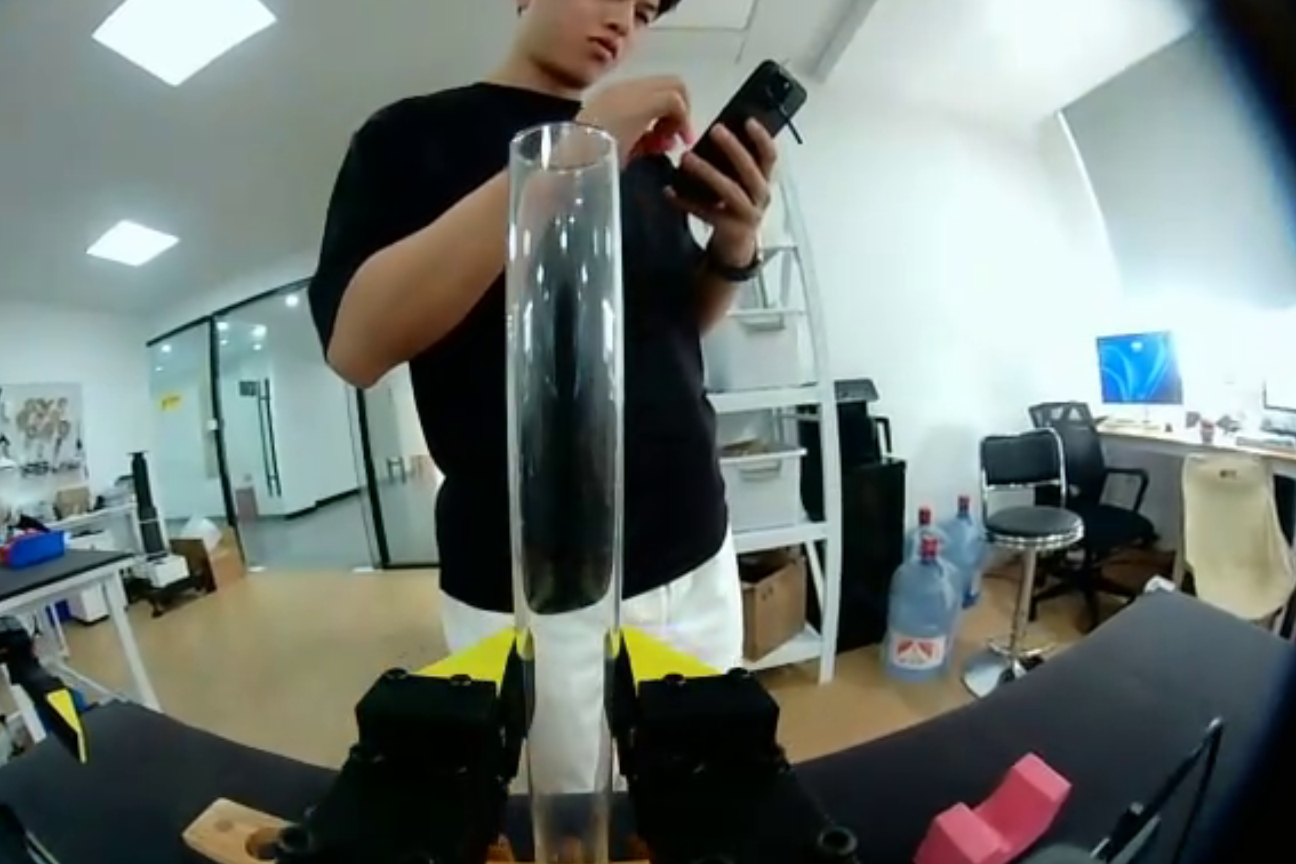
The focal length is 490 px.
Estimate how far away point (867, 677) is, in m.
1.33
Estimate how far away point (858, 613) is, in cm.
151.4
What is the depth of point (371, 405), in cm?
330.4
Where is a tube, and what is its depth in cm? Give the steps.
Position in the image: (563, 250)
Endpoints: (513, 521), (621, 520)
Apparent span = √((621 − 513)² + (521 − 520)²) = 108 px
True span ≈ 2.1 cm
Distance from the camera = focal length × true span / apparent span = 490 × 2.1 / 108 = 9.5 cm
